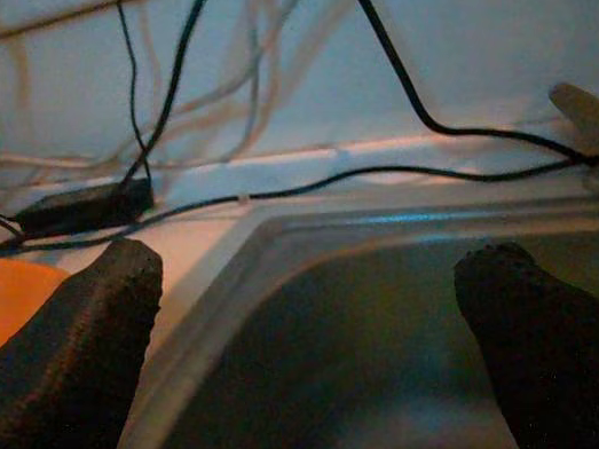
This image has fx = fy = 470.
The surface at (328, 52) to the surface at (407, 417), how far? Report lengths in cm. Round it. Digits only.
29
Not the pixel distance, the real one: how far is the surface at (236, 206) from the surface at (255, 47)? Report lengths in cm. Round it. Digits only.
14
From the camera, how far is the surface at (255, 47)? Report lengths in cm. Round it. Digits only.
38
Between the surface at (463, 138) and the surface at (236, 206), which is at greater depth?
surface at (236, 206)
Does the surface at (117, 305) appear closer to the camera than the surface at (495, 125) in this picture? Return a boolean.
True
